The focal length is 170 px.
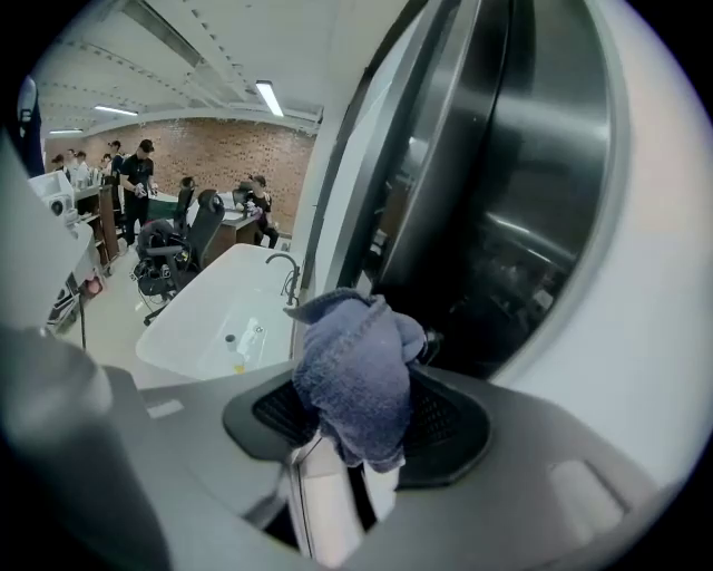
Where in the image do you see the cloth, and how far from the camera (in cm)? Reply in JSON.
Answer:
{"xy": [360, 374], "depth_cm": 7.4}

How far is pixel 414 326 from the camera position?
0.330 feet

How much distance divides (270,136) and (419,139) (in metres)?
4.602

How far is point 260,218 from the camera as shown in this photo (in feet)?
7.282

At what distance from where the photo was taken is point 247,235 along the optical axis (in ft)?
6.496

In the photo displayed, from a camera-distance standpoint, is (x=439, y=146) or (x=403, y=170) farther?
(x=403, y=170)

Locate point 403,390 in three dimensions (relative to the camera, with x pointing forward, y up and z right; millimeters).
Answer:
(78, -60, 26)

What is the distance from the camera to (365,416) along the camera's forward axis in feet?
0.229

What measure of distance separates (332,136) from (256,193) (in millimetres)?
1454

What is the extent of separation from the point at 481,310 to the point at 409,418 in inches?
2.84

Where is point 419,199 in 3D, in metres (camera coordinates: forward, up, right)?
(0.091, 0.048, 0.038)

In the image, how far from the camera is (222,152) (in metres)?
2.698

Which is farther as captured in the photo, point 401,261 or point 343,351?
point 401,261

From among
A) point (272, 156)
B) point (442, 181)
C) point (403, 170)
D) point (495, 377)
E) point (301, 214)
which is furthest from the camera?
point (272, 156)

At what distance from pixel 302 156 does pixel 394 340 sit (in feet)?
14.282

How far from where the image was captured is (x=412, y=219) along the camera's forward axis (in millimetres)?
97

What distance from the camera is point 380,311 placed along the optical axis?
3.78 inches

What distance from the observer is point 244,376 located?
67mm
